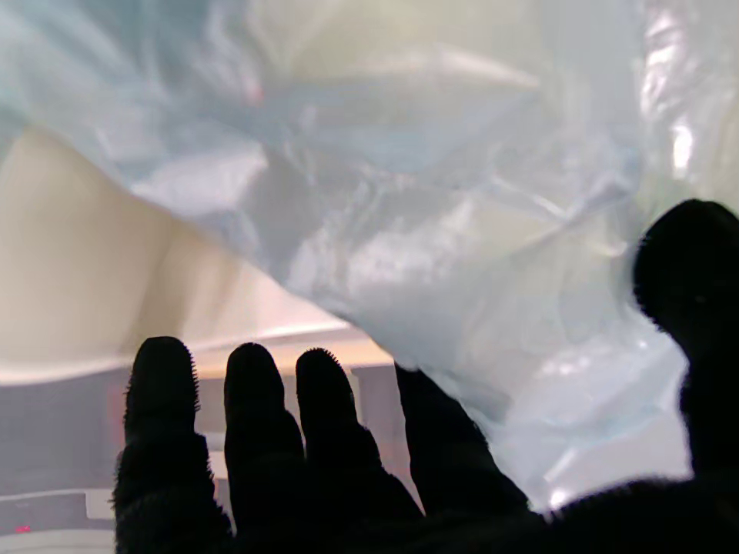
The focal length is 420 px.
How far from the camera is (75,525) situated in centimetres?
47.4

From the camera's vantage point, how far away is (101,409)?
1.572 ft

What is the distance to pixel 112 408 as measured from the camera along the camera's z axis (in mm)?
474

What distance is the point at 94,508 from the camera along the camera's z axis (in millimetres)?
467

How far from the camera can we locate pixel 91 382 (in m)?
0.49

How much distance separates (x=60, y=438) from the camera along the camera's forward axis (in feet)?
1.63

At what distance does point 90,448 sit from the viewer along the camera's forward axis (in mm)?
480

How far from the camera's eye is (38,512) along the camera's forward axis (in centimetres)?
49.7
